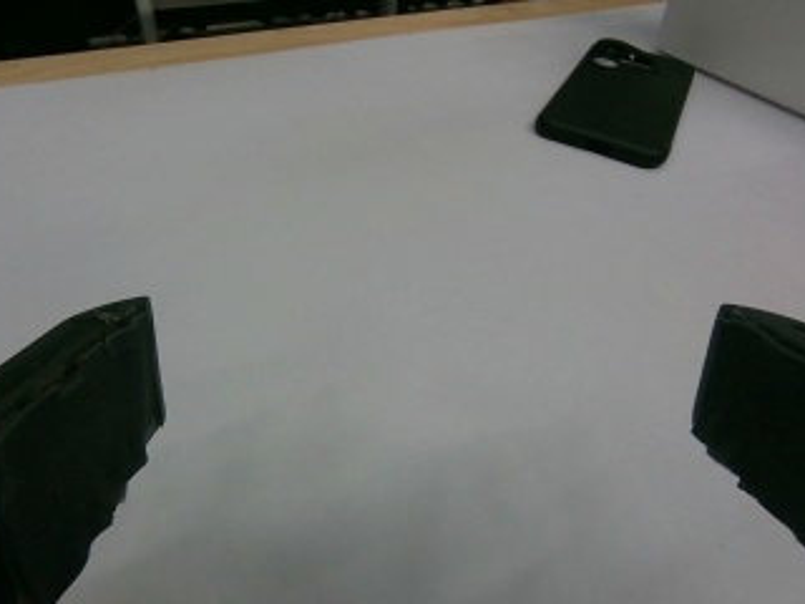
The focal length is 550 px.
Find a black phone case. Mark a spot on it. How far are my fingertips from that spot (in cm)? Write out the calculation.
Where the fingertips would meet: at (427, 334), depth ≈ 11.2 cm
Black phone case: at (612, 111), depth ≈ 33.1 cm
Ahead = object depth - fingertip depth = 33.1 - 11.2 = 21.9 cm
Right of the fingertips ≈ 13.4 cm
Down from the fingertips ≈ -12.3 cm
Straight-line distance = √(ahead² + right² + down²) = √(21.9² + 13.4² + (-12.3)²) = 28.5 cm
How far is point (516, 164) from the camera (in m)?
0.30
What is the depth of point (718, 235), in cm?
26.4
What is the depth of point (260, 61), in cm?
37.3
